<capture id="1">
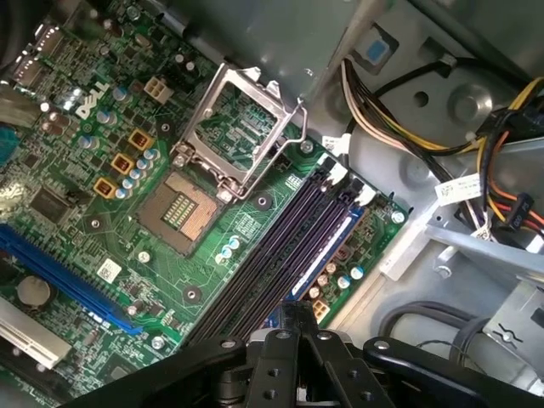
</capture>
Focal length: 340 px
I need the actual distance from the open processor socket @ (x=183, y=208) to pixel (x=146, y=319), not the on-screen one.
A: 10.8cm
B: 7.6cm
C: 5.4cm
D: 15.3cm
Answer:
B
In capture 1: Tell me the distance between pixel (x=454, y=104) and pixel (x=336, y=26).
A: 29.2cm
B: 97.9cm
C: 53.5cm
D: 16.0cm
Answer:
D
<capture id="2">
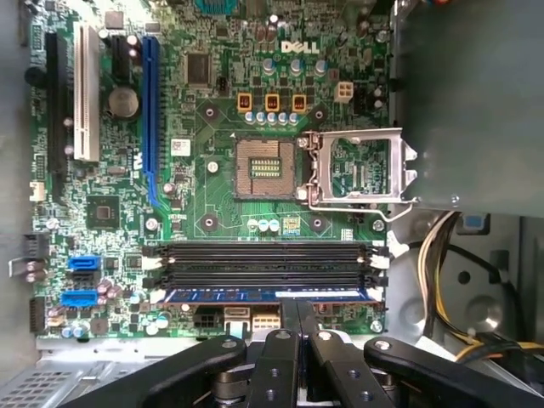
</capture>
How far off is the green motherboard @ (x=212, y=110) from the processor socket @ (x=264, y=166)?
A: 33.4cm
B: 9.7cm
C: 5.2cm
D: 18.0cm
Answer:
C
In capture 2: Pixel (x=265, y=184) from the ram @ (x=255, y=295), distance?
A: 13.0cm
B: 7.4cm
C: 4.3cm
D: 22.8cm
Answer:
B
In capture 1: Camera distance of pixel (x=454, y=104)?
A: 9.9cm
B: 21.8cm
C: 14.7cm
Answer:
B
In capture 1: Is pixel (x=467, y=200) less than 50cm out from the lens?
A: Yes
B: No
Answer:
A
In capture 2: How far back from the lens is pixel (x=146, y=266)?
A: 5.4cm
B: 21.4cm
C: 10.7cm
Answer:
B
